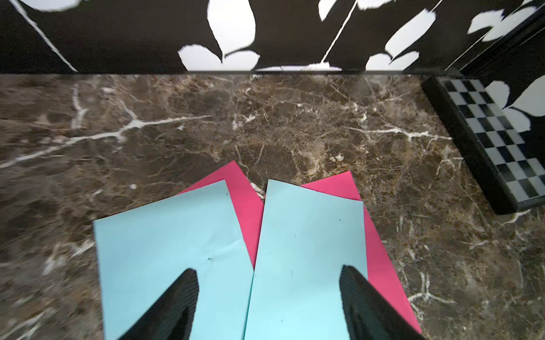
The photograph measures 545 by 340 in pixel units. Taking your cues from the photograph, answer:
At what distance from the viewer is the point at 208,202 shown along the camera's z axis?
0.834ft

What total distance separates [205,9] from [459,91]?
1.759ft

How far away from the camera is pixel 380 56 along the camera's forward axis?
0.44 meters

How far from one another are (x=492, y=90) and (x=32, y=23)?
944mm

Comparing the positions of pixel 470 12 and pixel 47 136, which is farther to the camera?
pixel 470 12

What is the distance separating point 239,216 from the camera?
25.7 cm

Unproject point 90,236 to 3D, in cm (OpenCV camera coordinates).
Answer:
(-19.8, 6.7, 21.1)

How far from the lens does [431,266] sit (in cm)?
30.1

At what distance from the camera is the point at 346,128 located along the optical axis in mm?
360

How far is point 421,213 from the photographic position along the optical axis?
0.33 metres

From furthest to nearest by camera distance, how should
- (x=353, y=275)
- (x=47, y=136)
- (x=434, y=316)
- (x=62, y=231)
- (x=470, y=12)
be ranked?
(x=470, y=12), (x=434, y=316), (x=47, y=136), (x=62, y=231), (x=353, y=275)

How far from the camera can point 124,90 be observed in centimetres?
28.1

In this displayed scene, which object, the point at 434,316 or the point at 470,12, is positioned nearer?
the point at 434,316

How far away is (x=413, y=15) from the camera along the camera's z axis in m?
0.37

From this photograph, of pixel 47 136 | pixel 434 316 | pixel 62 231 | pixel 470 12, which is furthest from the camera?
pixel 470 12

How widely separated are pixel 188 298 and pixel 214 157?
0.21 meters

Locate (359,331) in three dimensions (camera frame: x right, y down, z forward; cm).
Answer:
(3.5, 6.0, 8.2)

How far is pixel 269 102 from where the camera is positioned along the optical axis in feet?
1.11

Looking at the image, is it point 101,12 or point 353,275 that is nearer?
point 353,275

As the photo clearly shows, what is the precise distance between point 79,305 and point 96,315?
0.02m

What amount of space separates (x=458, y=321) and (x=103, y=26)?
1.996 feet

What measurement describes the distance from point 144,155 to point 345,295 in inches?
10.59

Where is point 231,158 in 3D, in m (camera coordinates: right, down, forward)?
(-0.060, -0.016, 0.285)
